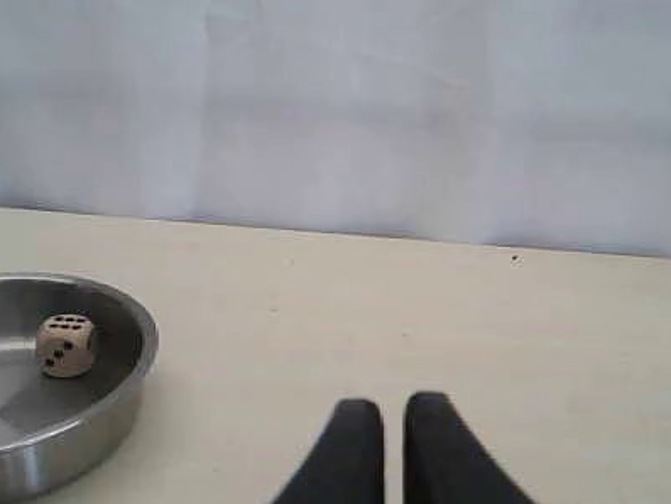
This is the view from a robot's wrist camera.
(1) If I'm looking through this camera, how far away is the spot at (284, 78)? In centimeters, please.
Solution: It's roughly 67.1 cm from the lens.
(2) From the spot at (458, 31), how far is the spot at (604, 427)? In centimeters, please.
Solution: Around 31.8 cm.
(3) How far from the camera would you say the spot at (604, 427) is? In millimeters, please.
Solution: 493 mm from the camera.
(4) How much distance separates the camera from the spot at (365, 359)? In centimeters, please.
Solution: I'd say 54.6 cm.
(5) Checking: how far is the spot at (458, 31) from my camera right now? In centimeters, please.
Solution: 64.2 cm, roughly.
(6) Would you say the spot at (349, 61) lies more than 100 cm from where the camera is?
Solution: no
